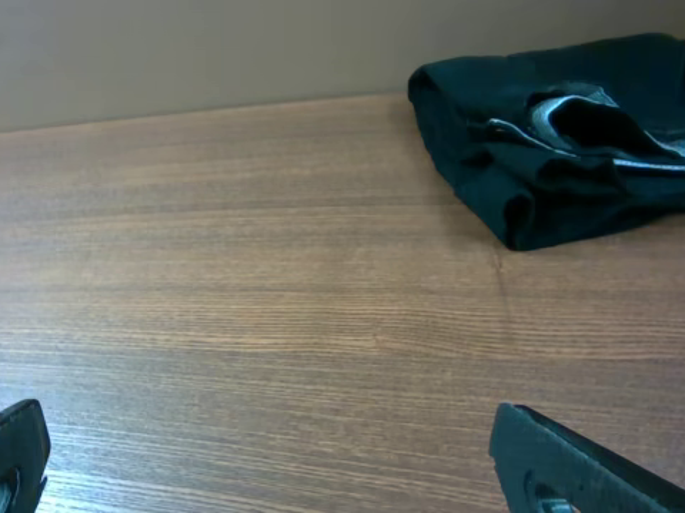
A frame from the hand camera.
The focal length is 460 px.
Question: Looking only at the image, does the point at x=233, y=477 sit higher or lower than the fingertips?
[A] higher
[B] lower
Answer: B

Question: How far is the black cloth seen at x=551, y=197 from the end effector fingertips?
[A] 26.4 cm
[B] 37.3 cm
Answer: A

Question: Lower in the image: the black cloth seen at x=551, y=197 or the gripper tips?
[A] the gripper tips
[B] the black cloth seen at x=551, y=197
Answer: A

